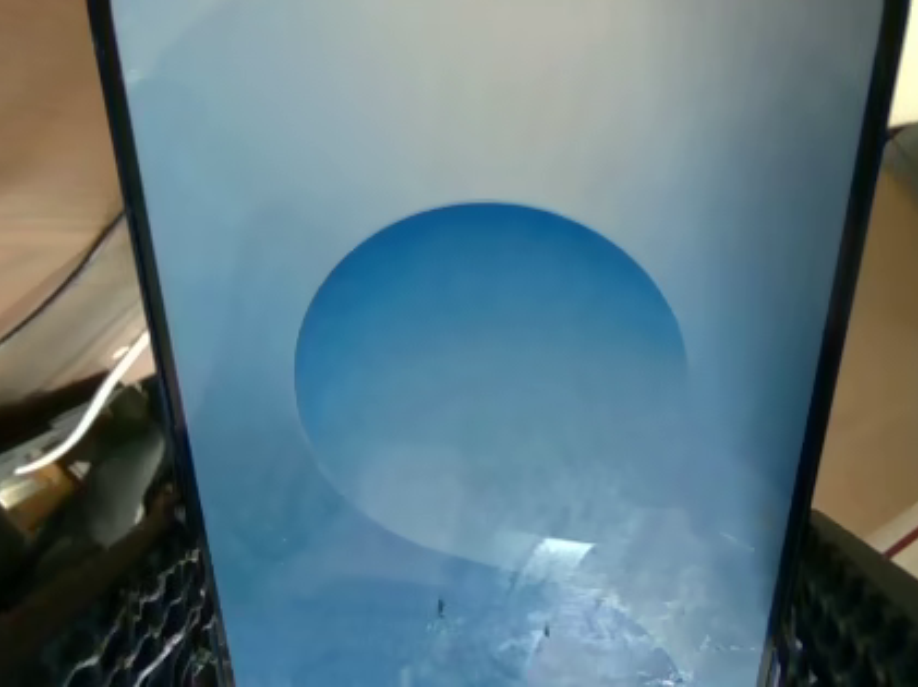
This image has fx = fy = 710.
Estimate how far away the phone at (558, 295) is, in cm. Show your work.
Physical size ≈ 7.2 cm
Opposite edges: (145, 295), (849, 295)
Size in the image = 849 - 145 = 704 px
Depth = focal length · physical size / size in the image = 710 · 7.2 / 704 = 7.3 cm
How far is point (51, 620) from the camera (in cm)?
6.4
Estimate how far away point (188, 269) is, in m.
0.071
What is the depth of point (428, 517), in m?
0.081
